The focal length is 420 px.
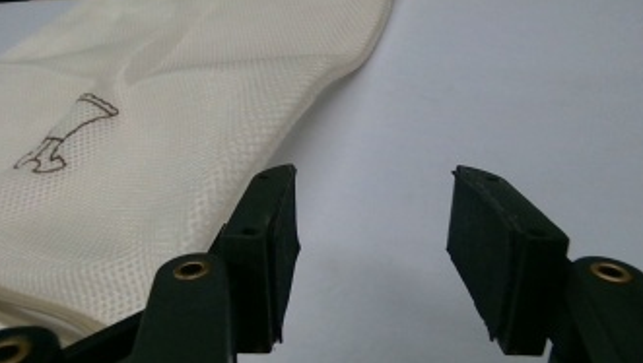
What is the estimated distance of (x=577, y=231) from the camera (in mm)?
179

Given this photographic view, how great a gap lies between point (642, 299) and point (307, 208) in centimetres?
16.7

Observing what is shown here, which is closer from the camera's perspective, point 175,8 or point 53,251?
point 53,251

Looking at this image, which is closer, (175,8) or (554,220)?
(554,220)

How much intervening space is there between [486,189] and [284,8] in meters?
0.330

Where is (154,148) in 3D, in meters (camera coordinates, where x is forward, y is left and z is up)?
(0.274, 0.106, 0.021)

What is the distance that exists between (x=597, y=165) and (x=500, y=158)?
0.045m

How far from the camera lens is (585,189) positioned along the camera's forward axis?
0.632ft

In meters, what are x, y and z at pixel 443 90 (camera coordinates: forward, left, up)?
(0.260, -0.076, 0.057)

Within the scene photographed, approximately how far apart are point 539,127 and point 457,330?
0.412 ft

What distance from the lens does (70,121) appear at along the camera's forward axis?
307mm

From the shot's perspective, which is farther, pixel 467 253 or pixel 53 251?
pixel 53 251

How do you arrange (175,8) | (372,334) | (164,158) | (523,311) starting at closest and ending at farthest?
(523,311) → (372,334) → (164,158) → (175,8)

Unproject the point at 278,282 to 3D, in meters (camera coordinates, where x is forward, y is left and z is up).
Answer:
(0.079, 0.008, -0.019)

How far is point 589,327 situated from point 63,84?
0.394 meters

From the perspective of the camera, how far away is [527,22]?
11.51 inches

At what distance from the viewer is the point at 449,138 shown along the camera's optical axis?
231 mm

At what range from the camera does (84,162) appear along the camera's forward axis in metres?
0.284

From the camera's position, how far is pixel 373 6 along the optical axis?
13.22 inches

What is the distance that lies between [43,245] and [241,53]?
192mm

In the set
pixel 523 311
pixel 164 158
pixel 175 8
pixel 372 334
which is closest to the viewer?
pixel 523 311

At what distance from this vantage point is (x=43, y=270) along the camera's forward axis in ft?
0.705

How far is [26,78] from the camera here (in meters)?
0.373
